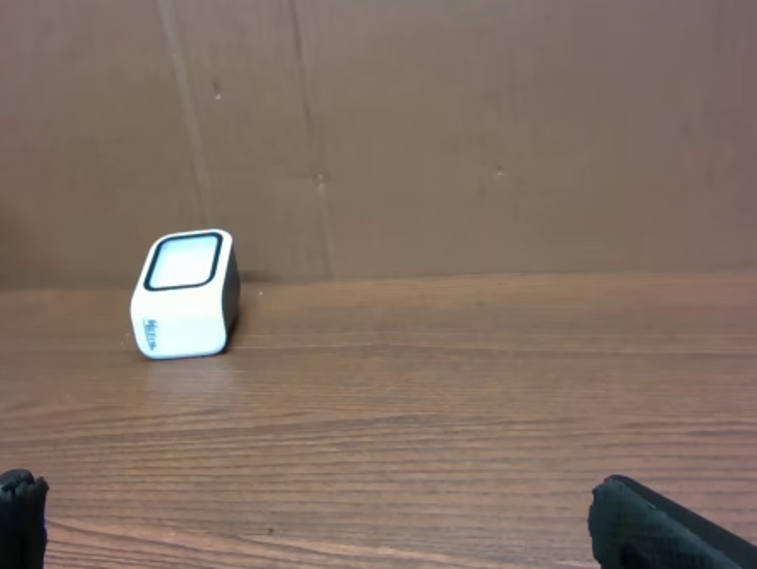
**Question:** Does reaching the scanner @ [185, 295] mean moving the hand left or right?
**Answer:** Left

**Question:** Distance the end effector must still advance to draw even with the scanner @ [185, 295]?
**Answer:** 0.39 metres

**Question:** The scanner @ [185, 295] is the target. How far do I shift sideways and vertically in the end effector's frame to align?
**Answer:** 0.14 metres to the left, 0.14 metres down

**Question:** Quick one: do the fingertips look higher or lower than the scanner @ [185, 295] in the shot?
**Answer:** Lower

